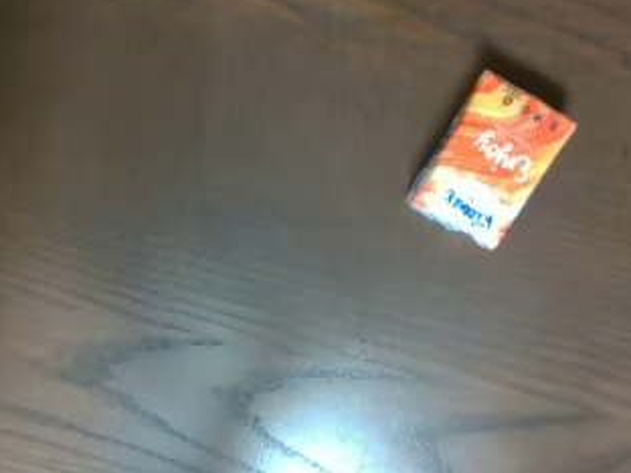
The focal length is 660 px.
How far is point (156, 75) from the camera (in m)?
0.359
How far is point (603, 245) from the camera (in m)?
0.355
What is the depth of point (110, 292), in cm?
38.5
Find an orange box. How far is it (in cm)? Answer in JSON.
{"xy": [510, 134], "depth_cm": 31.4}
